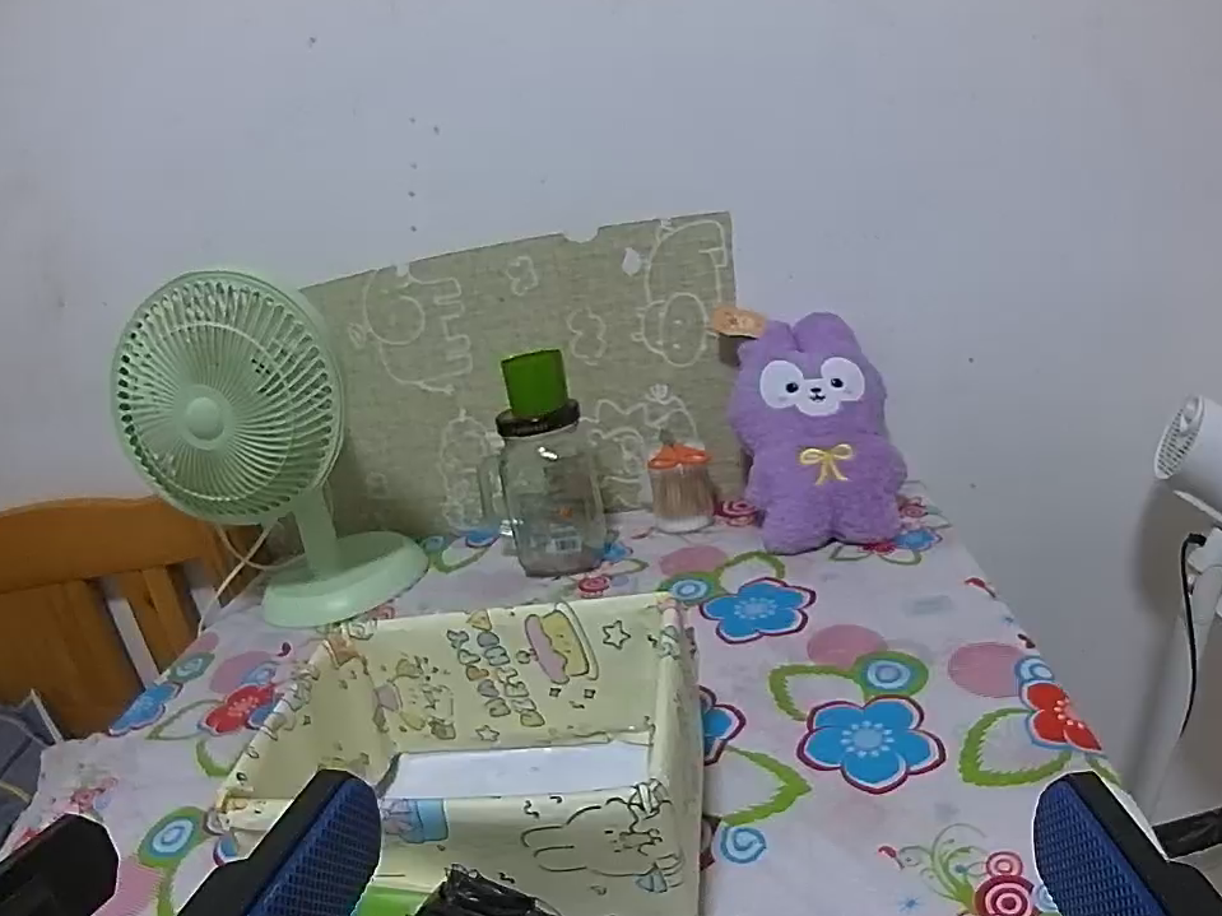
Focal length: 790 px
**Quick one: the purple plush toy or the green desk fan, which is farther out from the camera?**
purple plush toy

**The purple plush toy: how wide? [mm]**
117

